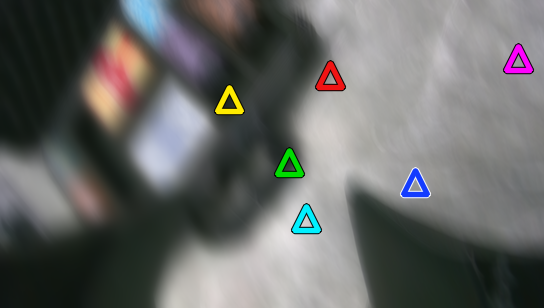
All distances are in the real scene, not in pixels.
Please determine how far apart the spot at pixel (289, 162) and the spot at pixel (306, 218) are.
5.9 centimetres
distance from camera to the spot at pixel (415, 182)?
24.1 centimetres
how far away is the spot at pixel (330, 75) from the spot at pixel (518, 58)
14.9 centimetres
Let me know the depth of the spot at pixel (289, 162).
26.9 centimetres
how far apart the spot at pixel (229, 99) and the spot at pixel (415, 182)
18.8 centimetres
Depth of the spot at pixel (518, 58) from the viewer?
21.6 centimetres
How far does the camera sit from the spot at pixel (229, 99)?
27.4 centimetres
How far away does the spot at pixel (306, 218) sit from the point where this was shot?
27.8 centimetres
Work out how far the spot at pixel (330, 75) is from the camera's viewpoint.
27.3 centimetres
